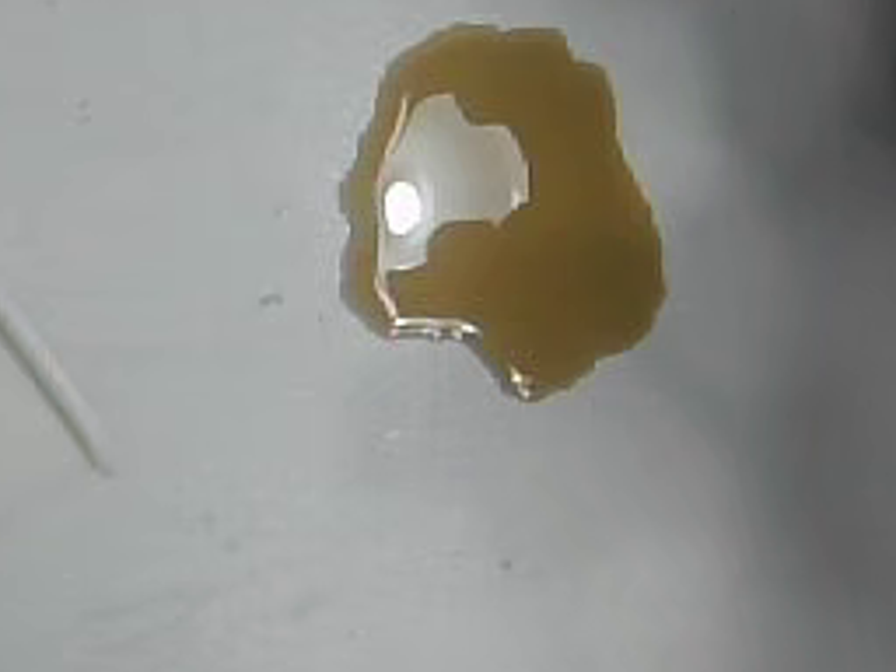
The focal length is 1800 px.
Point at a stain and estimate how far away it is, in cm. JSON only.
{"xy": [498, 215], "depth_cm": 35.2}
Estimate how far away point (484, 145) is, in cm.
34.9
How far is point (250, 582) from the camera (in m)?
0.318
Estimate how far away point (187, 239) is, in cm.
31.0
